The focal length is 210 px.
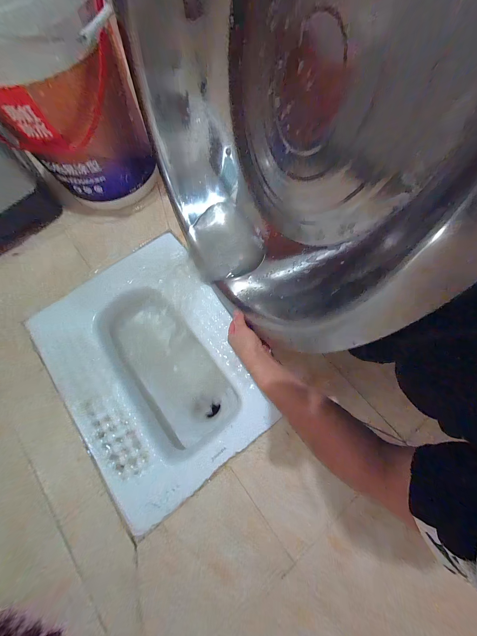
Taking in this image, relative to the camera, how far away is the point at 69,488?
415mm

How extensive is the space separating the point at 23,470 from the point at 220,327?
18.14 inches

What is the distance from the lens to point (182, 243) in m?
0.561

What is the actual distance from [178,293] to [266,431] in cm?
36.3

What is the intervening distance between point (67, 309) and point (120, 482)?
15.42 inches

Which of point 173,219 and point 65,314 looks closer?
point 65,314

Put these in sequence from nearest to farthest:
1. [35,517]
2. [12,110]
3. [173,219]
[12,110], [35,517], [173,219]

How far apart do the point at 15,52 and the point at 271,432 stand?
704mm

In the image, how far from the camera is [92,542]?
392mm

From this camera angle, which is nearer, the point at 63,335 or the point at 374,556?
the point at 374,556

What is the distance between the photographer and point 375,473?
0.236 m

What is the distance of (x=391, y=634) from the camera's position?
339 mm

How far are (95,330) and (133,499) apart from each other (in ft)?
1.167

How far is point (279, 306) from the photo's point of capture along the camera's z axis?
0.330 m

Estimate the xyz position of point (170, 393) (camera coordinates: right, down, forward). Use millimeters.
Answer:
(-173, 192, 545)

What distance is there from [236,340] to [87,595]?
1.646 feet

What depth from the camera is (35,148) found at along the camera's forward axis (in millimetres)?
413

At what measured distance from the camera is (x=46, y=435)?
1.427ft

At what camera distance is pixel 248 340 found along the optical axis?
0.365 metres

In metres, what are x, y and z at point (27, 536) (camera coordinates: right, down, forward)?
(-0.370, 0.382, 0.377)

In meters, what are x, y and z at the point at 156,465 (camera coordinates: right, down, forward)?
(-0.162, 0.289, 0.421)

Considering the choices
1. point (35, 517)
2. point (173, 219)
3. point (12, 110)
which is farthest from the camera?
point (173, 219)

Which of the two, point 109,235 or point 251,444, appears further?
point 109,235
